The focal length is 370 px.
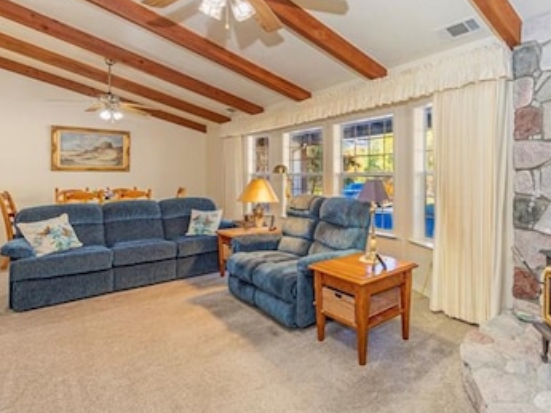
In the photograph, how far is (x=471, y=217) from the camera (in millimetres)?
2964

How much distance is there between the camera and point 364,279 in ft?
8.19

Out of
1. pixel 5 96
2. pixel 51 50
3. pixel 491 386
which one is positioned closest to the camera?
pixel 491 386

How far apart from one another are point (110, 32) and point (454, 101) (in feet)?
13.1

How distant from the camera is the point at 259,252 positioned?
4129mm

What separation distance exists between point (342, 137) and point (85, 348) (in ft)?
11.5

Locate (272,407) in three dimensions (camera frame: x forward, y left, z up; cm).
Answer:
(223, -3, -111)

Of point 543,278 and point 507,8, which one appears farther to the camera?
point 507,8

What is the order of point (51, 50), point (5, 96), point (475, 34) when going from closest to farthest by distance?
point (475, 34) → point (51, 50) → point (5, 96)

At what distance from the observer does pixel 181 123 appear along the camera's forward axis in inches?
329

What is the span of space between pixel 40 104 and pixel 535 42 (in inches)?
299

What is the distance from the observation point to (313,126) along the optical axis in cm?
542

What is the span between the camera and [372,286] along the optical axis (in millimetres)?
2565

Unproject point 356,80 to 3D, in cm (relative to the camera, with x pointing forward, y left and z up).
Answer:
(433, -105, 158)

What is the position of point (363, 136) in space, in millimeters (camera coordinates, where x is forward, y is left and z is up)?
(4609, -1194, 933)

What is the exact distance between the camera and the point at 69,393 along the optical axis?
264 centimetres

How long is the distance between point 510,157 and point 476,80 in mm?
722

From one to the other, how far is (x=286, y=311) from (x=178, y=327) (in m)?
0.96

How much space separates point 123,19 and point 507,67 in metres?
3.82

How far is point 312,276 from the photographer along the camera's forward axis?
10.4ft

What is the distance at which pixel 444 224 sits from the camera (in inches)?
126

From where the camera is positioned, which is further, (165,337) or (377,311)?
(165,337)

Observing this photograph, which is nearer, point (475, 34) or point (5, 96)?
point (475, 34)
